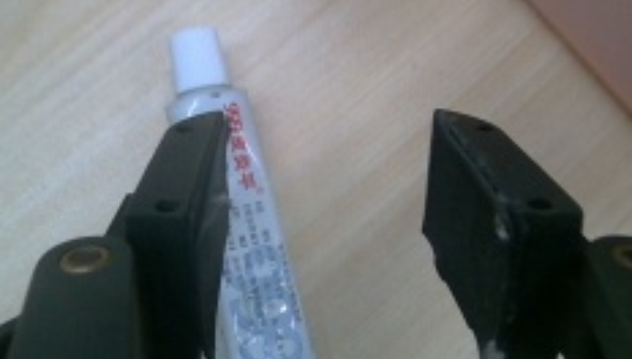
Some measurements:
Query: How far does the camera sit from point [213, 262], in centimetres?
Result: 8.0
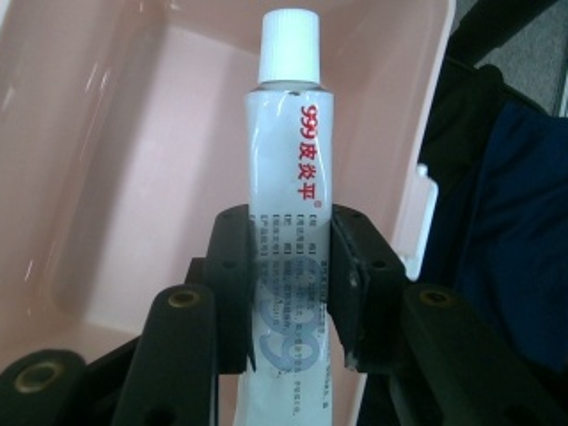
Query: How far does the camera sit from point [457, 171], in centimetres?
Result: 36.5
